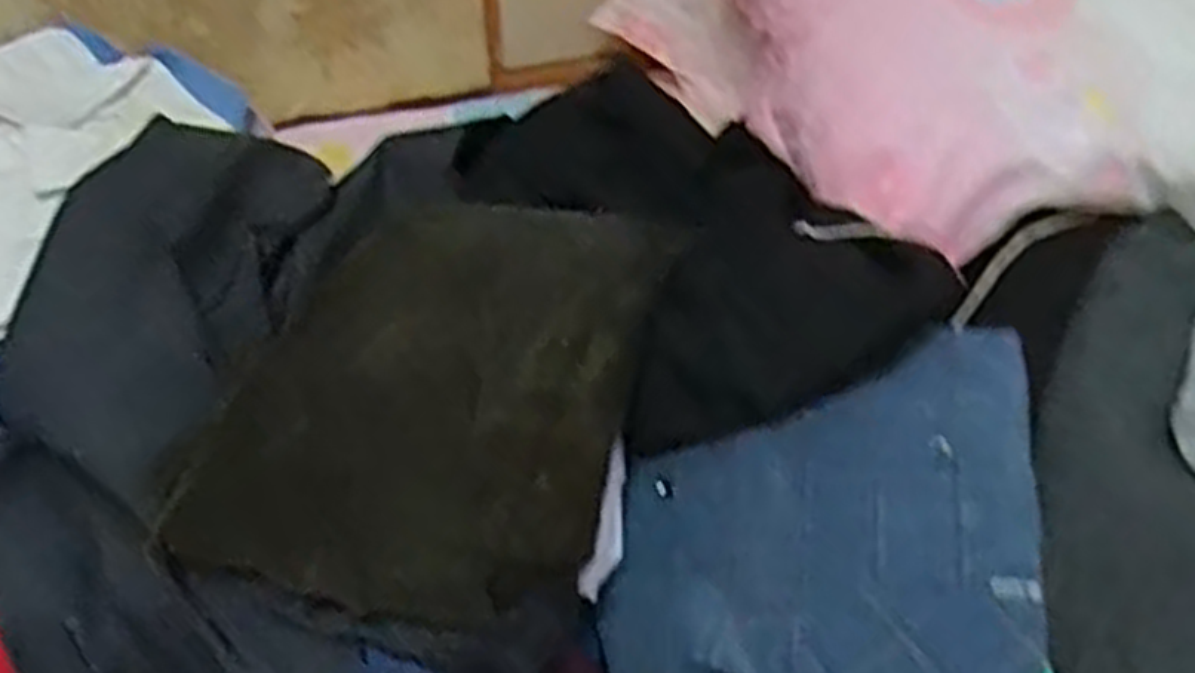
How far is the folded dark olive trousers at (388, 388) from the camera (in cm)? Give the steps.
Endpoints: (480, 204), (357, 617)
Physical span ≈ 25.0 cm
Span in pixels = √((480 − 357)² + (617 − 204)²) = 431 px
Focal length ≈ 1160 px
Distance from the camera = focal length × physical span / span in pixels = 1160 × 25.0 / 431 = 67.3 cm
